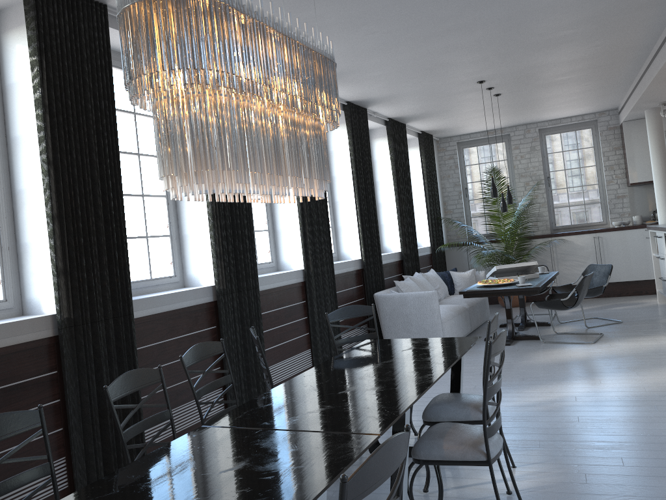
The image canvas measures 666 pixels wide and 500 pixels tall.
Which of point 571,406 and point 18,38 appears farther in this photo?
point 571,406

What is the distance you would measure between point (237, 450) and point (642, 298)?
9095 millimetres

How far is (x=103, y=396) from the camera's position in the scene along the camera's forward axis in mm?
3683

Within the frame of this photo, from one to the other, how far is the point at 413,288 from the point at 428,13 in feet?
12.9

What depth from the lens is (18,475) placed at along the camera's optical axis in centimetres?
219

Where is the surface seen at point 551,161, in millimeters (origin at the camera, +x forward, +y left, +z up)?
(10917, -4146, 1232)

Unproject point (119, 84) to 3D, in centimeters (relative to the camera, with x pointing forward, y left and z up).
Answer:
(470, 174, 116)

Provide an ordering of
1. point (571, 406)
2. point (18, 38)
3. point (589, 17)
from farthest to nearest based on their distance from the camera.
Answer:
1. point (589, 17)
2. point (571, 406)
3. point (18, 38)

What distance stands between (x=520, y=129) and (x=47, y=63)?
360 inches

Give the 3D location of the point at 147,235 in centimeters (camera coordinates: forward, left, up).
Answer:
(476, 153, -7)

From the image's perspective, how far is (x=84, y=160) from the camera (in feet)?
12.3

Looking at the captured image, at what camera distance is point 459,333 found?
7.42m

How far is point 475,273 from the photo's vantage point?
29.9ft

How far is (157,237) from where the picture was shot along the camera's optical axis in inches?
192

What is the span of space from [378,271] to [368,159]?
5.18 ft

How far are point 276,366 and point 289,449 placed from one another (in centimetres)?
350

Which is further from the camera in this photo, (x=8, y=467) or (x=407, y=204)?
(x=407, y=204)

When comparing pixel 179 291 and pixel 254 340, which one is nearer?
pixel 254 340

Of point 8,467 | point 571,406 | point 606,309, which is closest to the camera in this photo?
point 8,467

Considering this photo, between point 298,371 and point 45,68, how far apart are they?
374 cm

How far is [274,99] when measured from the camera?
2.29 m

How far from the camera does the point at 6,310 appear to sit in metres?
3.63

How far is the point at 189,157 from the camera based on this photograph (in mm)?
2031
